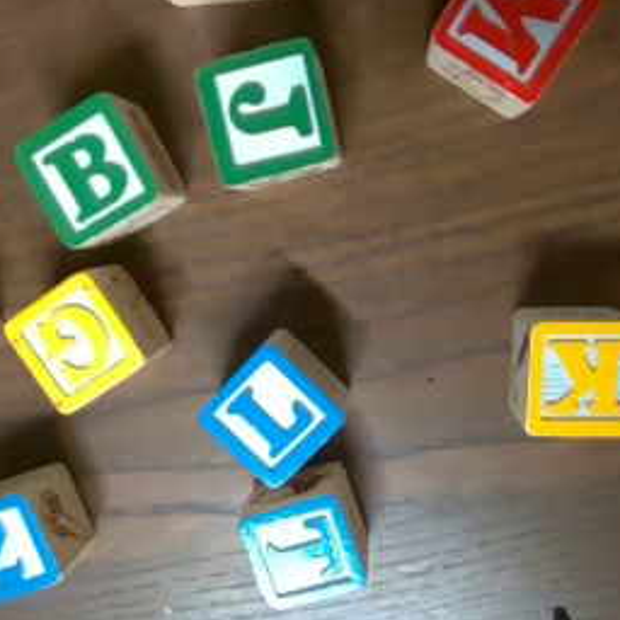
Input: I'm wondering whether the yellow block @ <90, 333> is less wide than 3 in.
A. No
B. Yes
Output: B. Yes
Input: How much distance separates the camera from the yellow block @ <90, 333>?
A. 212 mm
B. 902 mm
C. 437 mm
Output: A. 212 mm
